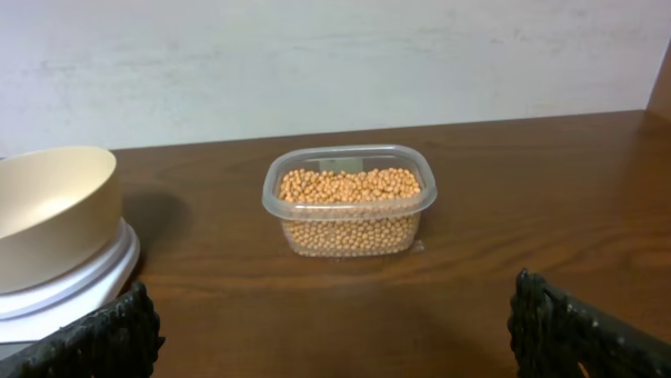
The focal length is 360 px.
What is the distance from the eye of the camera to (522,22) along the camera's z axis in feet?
1.815

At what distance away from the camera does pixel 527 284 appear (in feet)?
0.283

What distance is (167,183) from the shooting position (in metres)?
0.502

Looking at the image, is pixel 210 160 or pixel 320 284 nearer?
pixel 320 284

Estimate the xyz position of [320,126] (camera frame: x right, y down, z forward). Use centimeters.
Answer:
(-2.6, -10.7, 61.3)

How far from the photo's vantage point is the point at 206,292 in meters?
0.324

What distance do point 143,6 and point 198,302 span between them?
43.5 centimetres

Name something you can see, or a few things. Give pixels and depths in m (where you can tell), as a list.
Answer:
- scale (84, 280): 0.299 m
- clear plastic tub (270, 196)

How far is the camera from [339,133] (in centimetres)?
61.5

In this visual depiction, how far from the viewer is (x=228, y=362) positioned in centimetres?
26.4

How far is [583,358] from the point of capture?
0.066 meters

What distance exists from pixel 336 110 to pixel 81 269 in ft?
1.385

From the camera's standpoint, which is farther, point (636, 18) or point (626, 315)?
point (636, 18)

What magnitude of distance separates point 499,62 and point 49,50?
2.276 feet

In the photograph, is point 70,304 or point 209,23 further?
point 209,23

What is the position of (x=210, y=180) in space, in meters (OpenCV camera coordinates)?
(-0.175, -0.012, 0.500)

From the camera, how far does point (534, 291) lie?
0.274ft

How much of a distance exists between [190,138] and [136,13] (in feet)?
0.650
